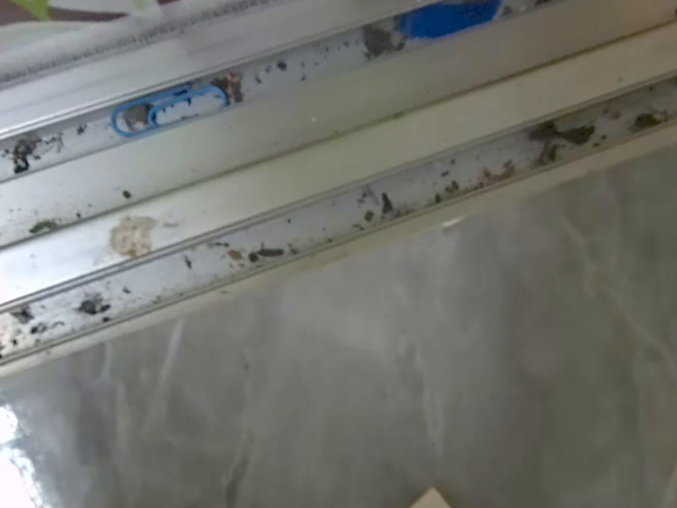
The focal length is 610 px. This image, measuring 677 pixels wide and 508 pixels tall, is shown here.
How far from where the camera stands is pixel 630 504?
10.6 centimetres

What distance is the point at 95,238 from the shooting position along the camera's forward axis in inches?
4.33

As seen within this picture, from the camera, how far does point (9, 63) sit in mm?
117

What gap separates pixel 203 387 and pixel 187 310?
0.01 meters

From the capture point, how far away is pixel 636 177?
11.2 cm

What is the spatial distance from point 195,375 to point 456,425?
0.05m

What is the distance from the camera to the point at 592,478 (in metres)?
0.11

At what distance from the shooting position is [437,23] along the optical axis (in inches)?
4.75

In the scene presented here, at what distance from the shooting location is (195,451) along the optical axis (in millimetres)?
103

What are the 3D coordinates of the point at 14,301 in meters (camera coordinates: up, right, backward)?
(-0.008, -0.055, -0.108)

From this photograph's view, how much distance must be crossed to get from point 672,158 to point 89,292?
109 millimetres

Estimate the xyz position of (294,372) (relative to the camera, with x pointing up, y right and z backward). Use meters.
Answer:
(-0.020, -0.007, -0.105)

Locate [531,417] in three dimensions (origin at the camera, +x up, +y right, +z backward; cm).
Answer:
(-2.8, 3.5, -10.7)

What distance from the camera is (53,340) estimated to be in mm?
107

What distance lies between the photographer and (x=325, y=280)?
10.8cm

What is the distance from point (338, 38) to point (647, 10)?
6.2cm

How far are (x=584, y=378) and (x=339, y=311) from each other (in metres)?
0.05
